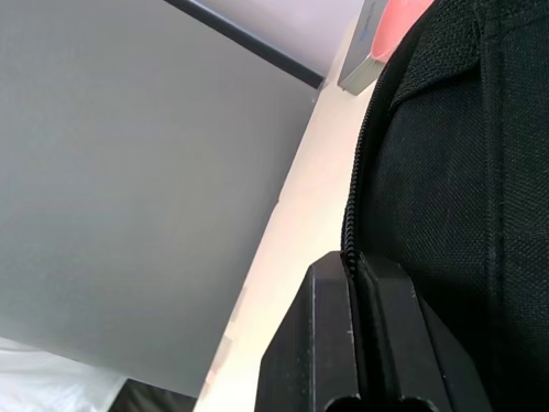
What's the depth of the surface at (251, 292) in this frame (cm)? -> It's 65.7 centimeters away.
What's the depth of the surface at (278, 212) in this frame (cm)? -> It's 70.5 centimeters away.
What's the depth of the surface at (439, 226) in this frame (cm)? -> It's 9.8 centimeters away.
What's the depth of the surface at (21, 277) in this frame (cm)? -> It's 69.1 centimeters away.
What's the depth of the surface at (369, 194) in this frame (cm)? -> It's 12.0 centimeters away.
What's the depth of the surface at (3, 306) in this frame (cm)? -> It's 68.8 centimeters away.
